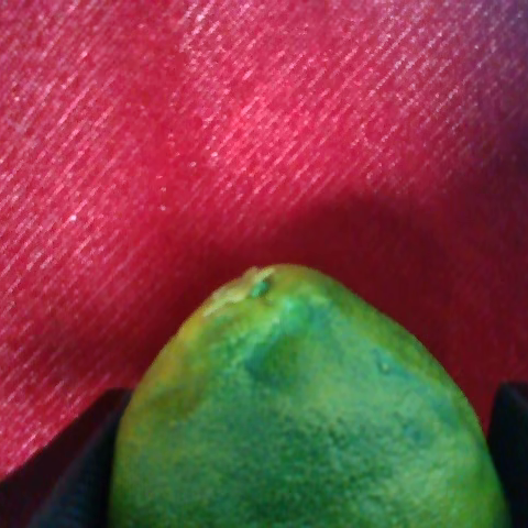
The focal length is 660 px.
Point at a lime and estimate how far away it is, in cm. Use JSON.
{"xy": [306, 407], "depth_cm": 8.2}
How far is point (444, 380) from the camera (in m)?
0.10
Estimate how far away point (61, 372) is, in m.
0.13
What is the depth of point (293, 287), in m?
0.09
